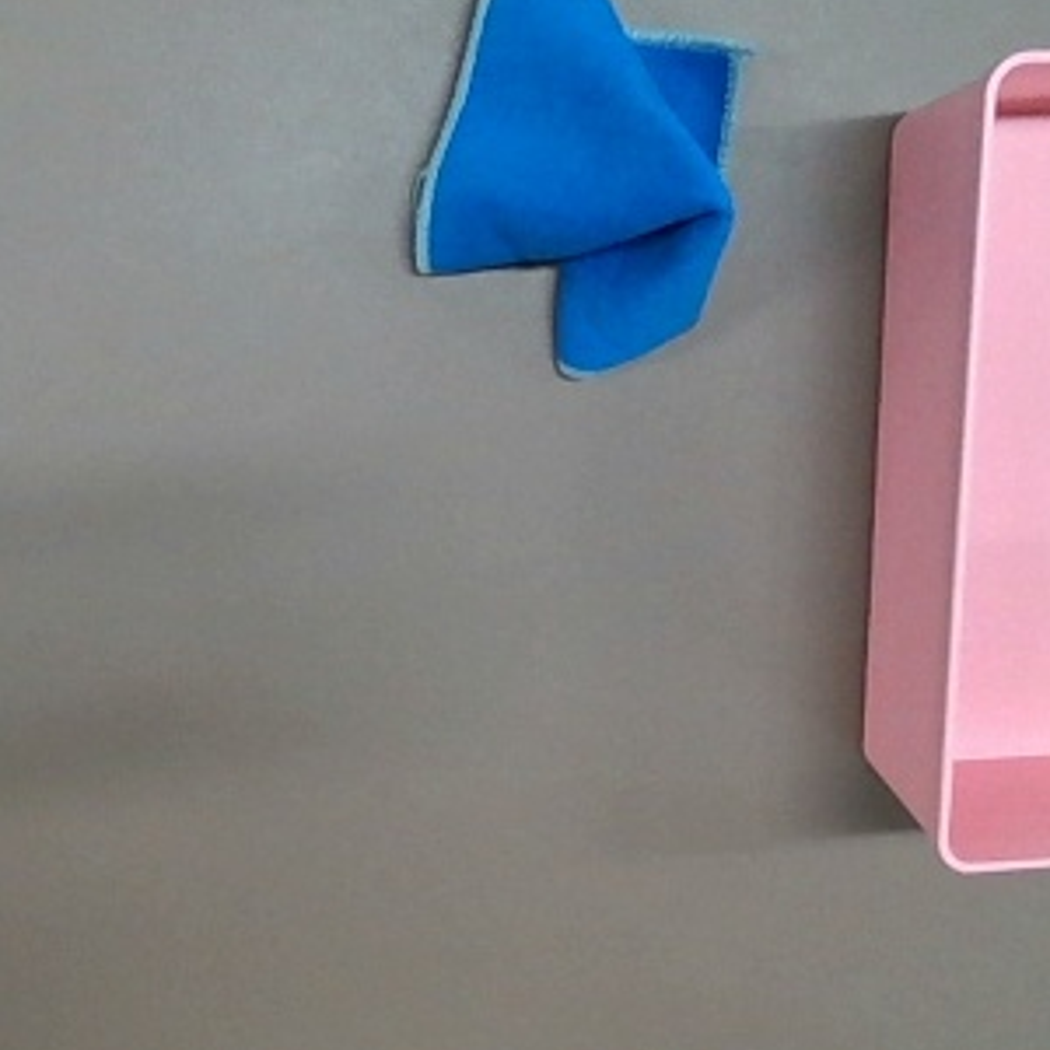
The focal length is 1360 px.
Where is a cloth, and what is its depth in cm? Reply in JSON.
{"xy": [582, 148], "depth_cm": 56.0}
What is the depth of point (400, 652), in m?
0.636
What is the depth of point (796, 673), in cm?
64.4
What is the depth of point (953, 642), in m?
0.542
